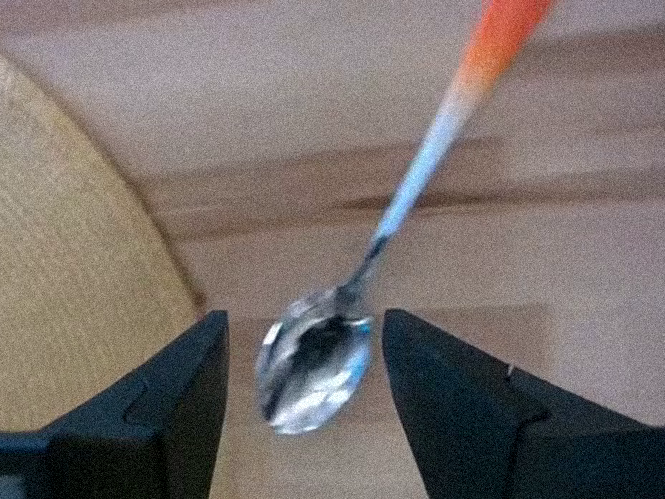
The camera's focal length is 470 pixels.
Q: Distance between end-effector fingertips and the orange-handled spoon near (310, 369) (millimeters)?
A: roughly 73 mm
